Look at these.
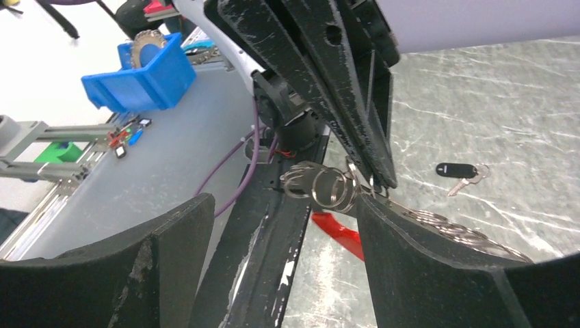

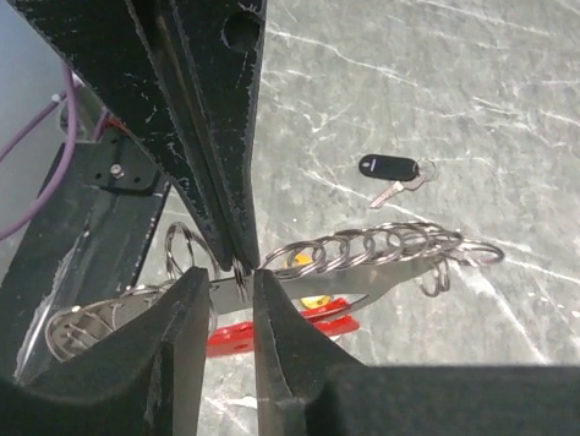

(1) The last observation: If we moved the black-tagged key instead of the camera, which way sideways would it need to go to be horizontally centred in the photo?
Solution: Left.
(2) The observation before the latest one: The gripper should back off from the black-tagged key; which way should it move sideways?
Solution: Left.
